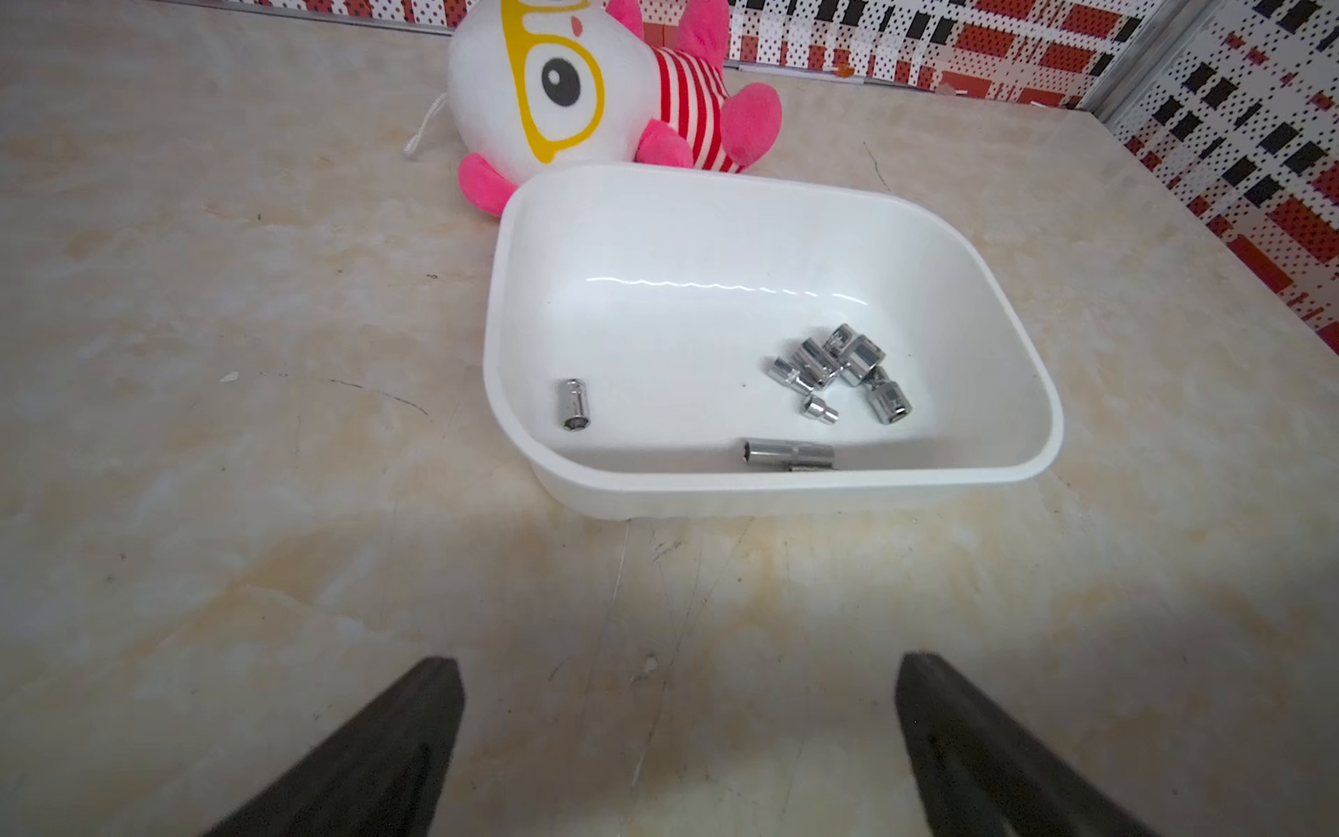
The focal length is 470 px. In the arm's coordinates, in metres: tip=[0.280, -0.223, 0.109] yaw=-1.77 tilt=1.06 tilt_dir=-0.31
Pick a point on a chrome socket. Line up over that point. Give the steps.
Chrome socket: pixel (764, 451)
Going straight down, the gripper lands at: (625, 710)
Gap right in the image ≈ 0.064 m
Gap up in the image ≈ 0.105 m
Image right, in the arm's axes = (cos(yaw), sin(yaw)) = (cos(-1.77), sin(-1.77)) = (-0.198, -0.980)
Image up, in the arm's axes = (-sin(yaw), cos(yaw)) = (0.980, -0.198)
Move = gap right × image right + gap up × image up = 0.064 × (-0.198, -0.980) + 0.105 × (0.980, -0.198) = (0.090, -0.084) m
Goal = tip + move = (0.280, -0.223) + (0.090, -0.084) = (0.370, -0.307) m
Distance to move = √(0.090² + (-0.084)²) = 0.123 m
Lined up before the move (within 0.02 m)? 0.123 ≥ 0.02, so no
